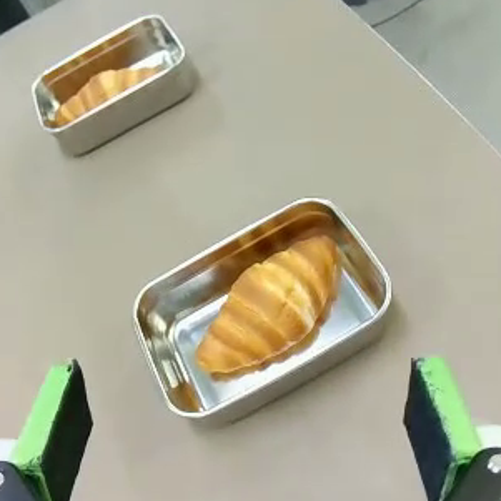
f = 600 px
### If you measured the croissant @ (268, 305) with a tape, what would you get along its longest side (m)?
Best guess, 0.136 m.

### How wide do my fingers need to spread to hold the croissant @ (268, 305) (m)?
I'd say 0.075 m.

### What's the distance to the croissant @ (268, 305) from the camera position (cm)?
45.3 cm from the camera.

